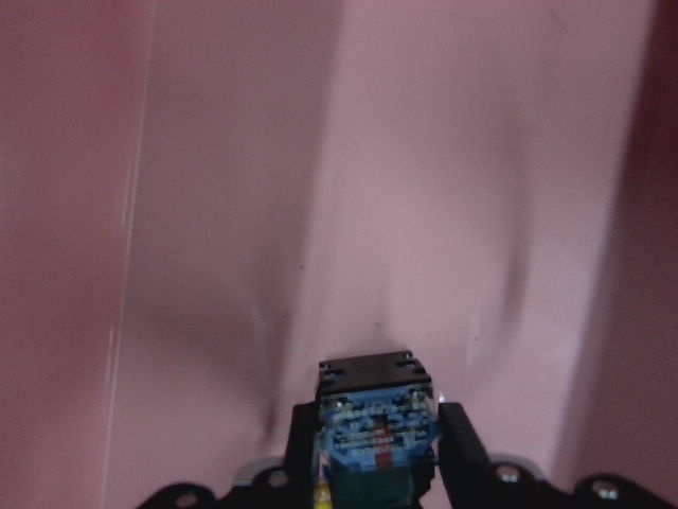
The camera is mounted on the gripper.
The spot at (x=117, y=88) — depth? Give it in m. Its depth is about 0.147 m.
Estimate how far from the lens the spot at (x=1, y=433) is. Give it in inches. About 4.8 in.
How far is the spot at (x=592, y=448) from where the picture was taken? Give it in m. That's 0.174 m.
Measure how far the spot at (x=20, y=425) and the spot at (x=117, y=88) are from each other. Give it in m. I get 0.098 m.
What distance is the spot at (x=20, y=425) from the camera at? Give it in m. It's roughly 0.130 m from the lens.
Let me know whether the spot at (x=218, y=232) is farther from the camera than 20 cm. no
